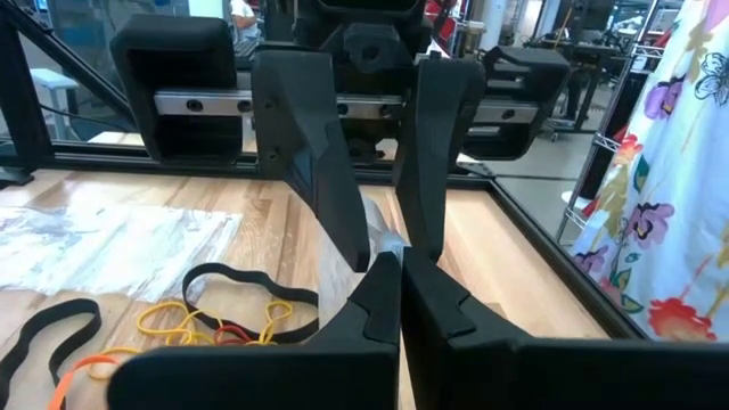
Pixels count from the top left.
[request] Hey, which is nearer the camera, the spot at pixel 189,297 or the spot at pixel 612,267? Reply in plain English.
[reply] Measured from the camera, the closer of the spot at pixel 189,297 and the spot at pixel 612,267 is the spot at pixel 189,297.
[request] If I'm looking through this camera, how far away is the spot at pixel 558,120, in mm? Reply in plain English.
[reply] In this image, the depth of the spot at pixel 558,120 is roughly 3904 mm.
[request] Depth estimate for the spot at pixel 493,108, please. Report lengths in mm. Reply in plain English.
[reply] The camera sees the spot at pixel 493,108 at a depth of 172 mm.
